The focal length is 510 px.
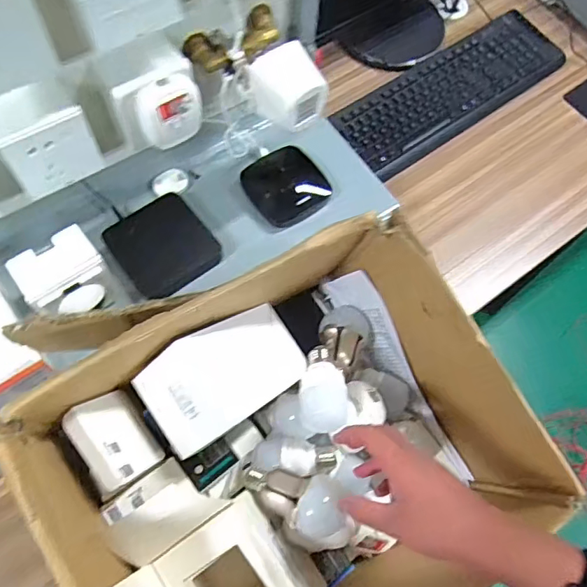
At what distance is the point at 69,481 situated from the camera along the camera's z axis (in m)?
0.466

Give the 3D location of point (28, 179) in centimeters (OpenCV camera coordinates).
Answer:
(-27.9, -11.9, 55.4)

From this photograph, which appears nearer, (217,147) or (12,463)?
(12,463)

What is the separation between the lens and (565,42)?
3.166ft

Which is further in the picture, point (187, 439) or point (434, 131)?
point (434, 131)

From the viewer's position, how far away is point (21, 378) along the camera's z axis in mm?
558

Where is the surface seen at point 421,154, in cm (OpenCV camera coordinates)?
(20.8, -22.3, 84.2)

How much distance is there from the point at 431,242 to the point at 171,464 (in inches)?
19.83

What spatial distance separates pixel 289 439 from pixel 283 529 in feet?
0.301

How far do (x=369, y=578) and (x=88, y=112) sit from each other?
2.003 feet

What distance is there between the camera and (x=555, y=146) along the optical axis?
87.0cm

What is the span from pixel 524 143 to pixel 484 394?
554 mm

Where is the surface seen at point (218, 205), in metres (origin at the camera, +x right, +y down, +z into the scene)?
(-0.102, -0.120, 0.714)

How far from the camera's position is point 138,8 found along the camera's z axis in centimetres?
47.4

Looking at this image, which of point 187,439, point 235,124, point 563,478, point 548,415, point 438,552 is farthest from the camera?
point 548,415

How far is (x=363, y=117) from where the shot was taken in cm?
84.6

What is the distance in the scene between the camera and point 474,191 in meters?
0.828

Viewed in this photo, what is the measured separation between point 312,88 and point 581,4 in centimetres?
73.9

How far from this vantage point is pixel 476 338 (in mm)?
451

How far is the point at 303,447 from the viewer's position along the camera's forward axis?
0.542 m

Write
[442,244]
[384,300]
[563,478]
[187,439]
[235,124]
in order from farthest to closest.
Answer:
[442,244] → [235,124] → [384,300] → [187,439] → [563,478]

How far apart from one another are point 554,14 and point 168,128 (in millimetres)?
846

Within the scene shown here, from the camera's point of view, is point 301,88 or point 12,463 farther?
point 301,88
